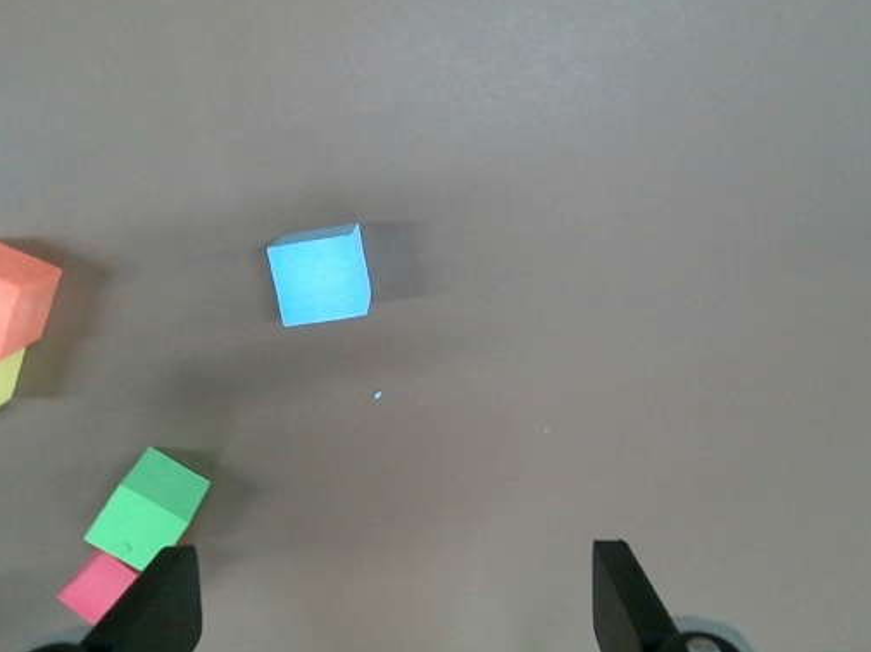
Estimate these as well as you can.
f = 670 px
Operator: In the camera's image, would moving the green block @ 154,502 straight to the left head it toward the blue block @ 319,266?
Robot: no
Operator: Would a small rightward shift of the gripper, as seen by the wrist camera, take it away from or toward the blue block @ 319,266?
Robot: away from
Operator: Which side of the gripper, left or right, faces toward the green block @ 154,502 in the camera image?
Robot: left
